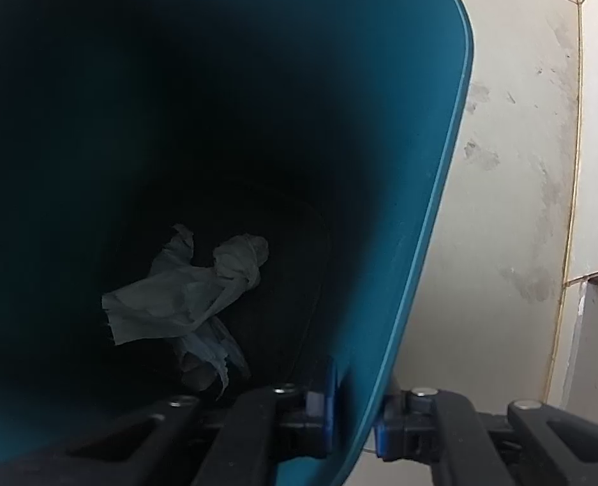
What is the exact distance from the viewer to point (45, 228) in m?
0.254

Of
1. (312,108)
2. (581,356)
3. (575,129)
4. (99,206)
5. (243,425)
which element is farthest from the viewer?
(575,129)

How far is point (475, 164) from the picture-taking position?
1.452 feet

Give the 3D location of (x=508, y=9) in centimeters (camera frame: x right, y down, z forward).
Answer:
(24.9, -29.2, 49.6)

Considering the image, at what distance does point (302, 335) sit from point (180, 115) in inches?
7.81

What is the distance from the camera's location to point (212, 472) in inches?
2.56

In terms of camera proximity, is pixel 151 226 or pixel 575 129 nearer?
pixel 151 226

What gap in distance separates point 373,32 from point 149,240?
0.285m

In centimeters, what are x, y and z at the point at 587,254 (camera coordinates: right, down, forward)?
(26.7, 0.9, 38.6)

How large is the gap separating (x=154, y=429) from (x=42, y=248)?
218 millimetres

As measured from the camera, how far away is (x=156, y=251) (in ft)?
1.290

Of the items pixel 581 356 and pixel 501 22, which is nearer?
pixel 581 356

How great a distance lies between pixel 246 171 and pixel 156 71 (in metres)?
0.141

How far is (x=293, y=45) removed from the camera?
20.3 cm

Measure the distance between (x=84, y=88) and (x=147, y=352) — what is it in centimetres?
21.9

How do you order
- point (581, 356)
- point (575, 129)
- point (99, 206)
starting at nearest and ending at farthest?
point (99, 206), point (581, 356), point (575, 129)

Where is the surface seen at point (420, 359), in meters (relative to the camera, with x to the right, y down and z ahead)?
(0.105, 0.102, 0.396)

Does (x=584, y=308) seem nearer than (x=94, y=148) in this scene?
No

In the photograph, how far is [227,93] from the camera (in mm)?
270

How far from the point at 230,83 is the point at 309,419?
0.687ft

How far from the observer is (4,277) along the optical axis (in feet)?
0.725

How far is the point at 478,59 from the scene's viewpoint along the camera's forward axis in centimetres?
47.4

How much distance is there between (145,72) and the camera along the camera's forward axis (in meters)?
0.257
